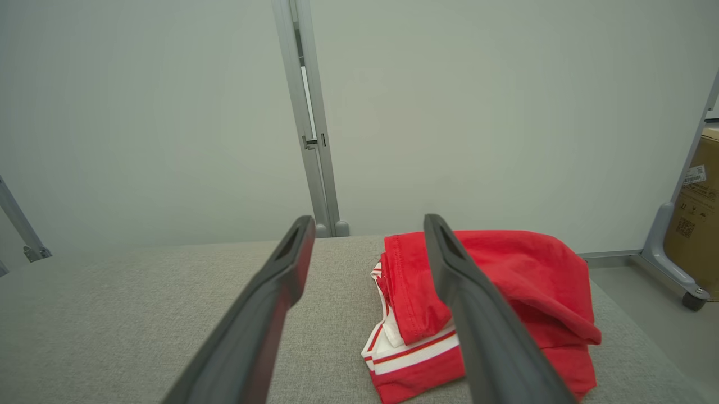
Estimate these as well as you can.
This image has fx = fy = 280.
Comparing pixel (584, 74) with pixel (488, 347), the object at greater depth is pixel (584, 74).
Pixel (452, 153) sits 65.7 cm from the camera.
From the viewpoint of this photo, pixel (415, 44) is 55.6 cm away.
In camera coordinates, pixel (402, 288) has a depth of 28.9 cm.
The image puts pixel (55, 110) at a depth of 60.2 cm.
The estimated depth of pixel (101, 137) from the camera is 63.1 cm.
